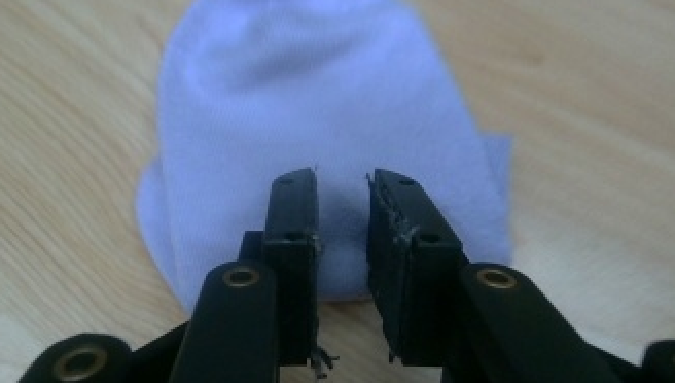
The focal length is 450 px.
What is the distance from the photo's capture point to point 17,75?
0.138 metres

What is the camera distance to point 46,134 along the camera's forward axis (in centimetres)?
13.1

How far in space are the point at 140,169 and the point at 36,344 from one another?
54 mm

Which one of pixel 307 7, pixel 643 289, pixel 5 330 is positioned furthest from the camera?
pixel 307 7

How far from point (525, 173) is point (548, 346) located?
9.1 centimetres

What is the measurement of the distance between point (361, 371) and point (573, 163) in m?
0.090

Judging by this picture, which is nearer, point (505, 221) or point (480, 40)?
point (505, 221)

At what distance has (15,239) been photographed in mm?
119

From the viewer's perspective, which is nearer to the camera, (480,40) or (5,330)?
(5,330)

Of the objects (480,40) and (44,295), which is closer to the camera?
(44,295)

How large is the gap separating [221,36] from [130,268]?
7.8 cm

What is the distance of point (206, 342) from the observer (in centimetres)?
5.6

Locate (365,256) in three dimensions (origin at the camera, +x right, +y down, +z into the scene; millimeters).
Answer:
(6, 15, 102)

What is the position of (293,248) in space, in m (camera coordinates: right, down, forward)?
(-0.008, 0.010, 0.075)

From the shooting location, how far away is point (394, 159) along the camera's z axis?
0.124 meters

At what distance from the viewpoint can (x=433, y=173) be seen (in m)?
0.121

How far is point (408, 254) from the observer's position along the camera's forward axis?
76mm

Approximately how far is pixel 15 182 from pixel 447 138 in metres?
0.127

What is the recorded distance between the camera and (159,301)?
0.116 meters

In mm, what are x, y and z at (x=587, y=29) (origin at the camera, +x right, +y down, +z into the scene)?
(87, -57, 164)

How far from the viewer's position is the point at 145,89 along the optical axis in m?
0.140

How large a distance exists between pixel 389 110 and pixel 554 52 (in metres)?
0.068

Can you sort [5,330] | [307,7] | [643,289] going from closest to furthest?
[5,330]
[643,289]
[307,7]
